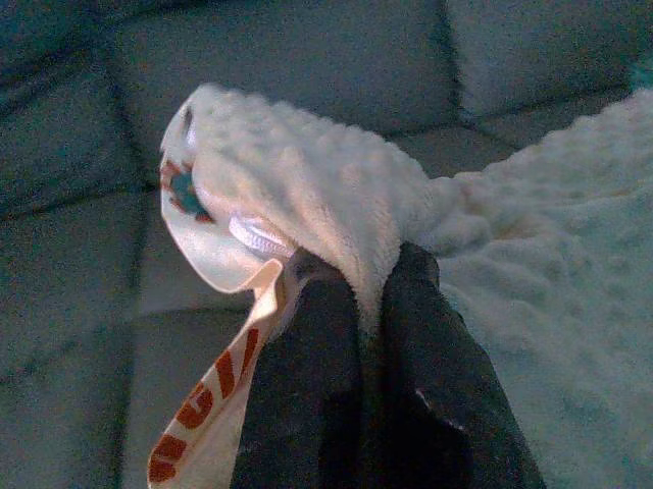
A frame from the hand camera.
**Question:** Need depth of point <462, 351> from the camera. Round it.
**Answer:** ~6 centimeters

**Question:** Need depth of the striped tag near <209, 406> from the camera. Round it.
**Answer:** ~10 centimeters

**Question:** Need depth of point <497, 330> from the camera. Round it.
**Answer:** ~9 centimeters

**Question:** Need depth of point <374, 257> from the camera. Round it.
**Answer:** ~8 centimeters

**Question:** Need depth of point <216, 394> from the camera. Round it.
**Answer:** ~10 centimeters

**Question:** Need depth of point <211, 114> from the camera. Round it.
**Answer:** ~15 centimeters

